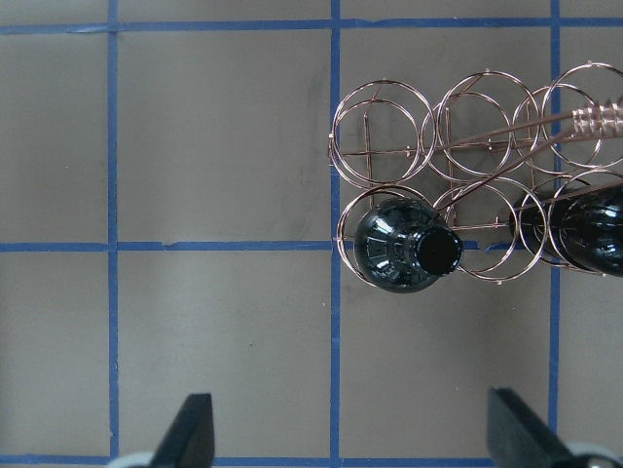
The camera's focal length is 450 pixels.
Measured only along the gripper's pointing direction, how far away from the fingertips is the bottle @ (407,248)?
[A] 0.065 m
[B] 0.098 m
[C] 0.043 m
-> B
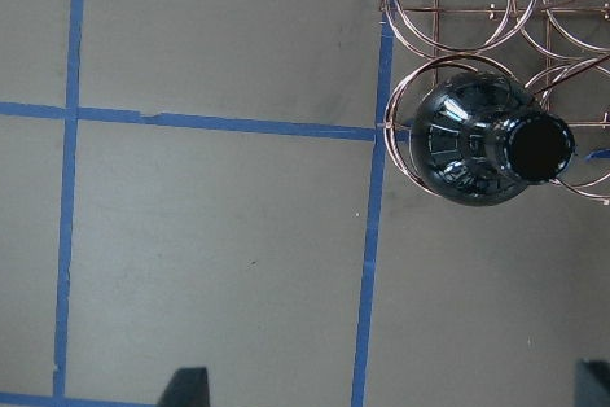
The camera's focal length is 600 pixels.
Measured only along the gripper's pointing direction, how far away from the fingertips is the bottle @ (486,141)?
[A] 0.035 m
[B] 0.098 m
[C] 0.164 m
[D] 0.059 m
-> B
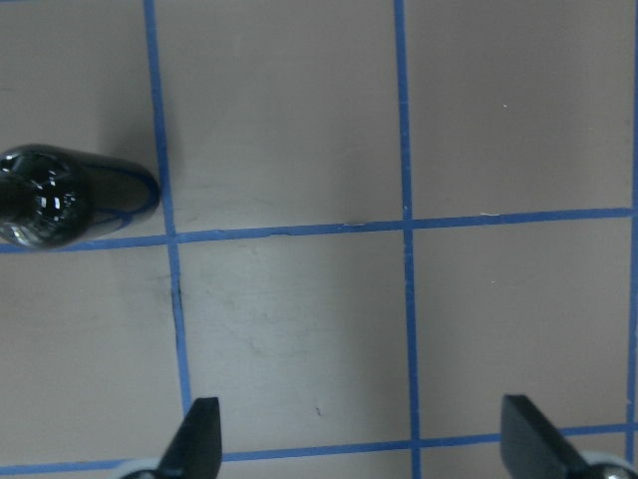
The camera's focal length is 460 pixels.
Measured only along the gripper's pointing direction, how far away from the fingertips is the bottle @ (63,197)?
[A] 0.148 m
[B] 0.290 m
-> A
